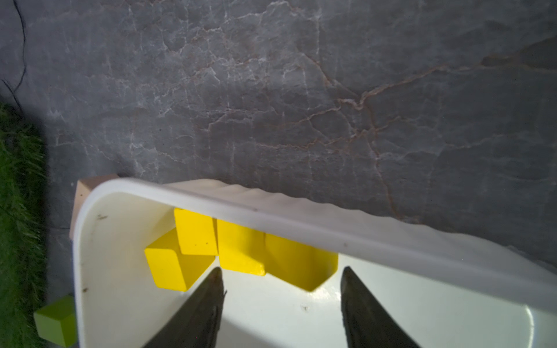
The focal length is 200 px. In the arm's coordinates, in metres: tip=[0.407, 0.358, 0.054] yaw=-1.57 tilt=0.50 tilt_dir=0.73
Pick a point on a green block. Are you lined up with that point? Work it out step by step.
Green block: at (55, 317)
Spot straight below the gripper: (284, 274)
Gap right in the image ≈ -0.269 m
Gap up in the image ≈ -0.114 m
Image right, in the arm's axes = (cos(yaw), sin(yaw)) = (cos(-1.57), sin(-1.57)) = (0.001, -1.000)
Image up, in the arm's axes = (-sin(yaw), cos(yaw)) = (1.000, 0.001)
Move = gap right * image right + gap up * image up = -0.269 * (0.001, -1.000) + (-0.114) * (1.000, 0.001) = (-0.114, 0.269) m
Target = tip + move = (0.407, 0.358) + (-0.114, 0.269) = (0.293, 0.627) m
Distance to move = sqrt((-0.114)^2 + 0.269^2) = 0.292 m
Lined up (within 0.02 m)? 0.292 >= 0.02, so no
